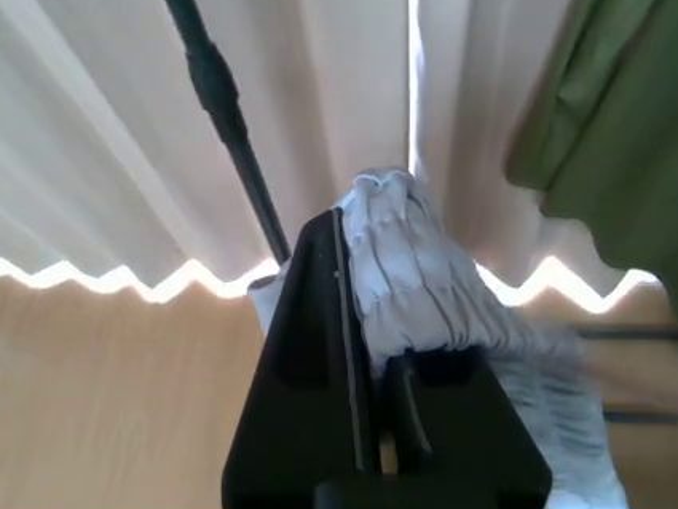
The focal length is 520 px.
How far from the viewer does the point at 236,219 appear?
41.26 inches

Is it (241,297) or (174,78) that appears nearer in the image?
(174,78)

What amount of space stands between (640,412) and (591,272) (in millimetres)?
294

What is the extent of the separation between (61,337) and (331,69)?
1072 mm

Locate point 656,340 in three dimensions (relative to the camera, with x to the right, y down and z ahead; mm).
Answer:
(670, 182, 1124)

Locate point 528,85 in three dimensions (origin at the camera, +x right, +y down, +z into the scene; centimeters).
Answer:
(23.9, -21.4, 66.6)

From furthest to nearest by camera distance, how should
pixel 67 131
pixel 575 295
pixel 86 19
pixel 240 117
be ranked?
pixel 575 295
pixel 67 131
pixel 86 19
pixel 240 117

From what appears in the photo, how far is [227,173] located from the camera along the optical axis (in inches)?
35.69

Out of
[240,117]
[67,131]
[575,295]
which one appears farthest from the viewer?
[575,295]

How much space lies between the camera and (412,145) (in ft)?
2.568

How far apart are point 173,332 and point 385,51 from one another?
932mm

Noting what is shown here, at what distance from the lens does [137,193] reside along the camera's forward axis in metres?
1.015

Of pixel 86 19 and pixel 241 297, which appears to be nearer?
pixel 86 19

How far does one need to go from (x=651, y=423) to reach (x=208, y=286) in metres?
1.040

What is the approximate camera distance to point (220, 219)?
1040mm

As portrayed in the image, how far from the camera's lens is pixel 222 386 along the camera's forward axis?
1219mm

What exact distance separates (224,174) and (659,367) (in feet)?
3.151

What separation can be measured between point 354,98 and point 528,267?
0.603 meters

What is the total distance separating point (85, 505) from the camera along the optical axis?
1.105 meters

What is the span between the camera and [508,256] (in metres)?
1.075

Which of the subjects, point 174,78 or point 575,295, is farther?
point 575,295

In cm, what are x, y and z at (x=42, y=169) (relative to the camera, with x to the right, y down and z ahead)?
(-53.2, -15.2, 90.1)

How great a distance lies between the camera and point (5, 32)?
666 millimetres
